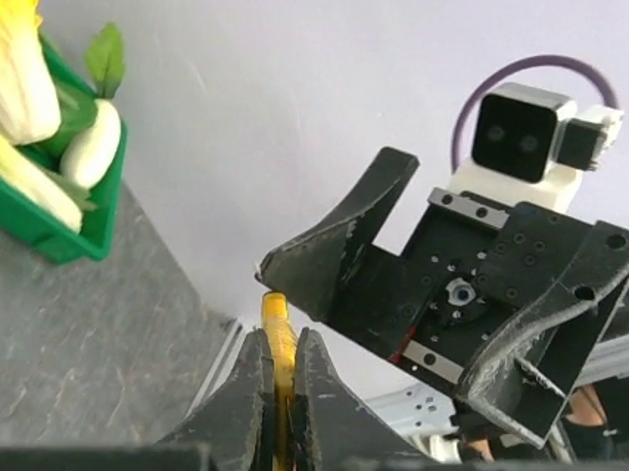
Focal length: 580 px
Which has the larger depth value, the surface at x=523, y=58 or the surface at x=401, y=315?
=> surface at x=523, y=58
What distance separates the surface at x=86, y=40 from the camera? I need it in m. Digits only.
=> 0.813
Estimate the distance between the camera and the surface at x=504, y=64. I need it in m. Digits only.
=> 0.751
How far away does the surface at x=156, y=136 sit from the point where this was shot? I need it in m. Digits only.
=> 0.854
Straight-line distance, the surface at x=504, y=64 to the surface at x=156, y=306? I need it in m. Digits only.
=> 0.559
How much is the distance from the surface at x=264, y=90 to the surface at x=401, y=315? I need it in m. Digits only.
=> 0.586
I'm wondering how far the surface at x=523, y=58 is from the surface at x=86, y=40. I need it in m. Digits only.
=> 0.591
What's the range from the camera to the surface at x=156, y=306? I need it in m. Digits only.
=> 0.788
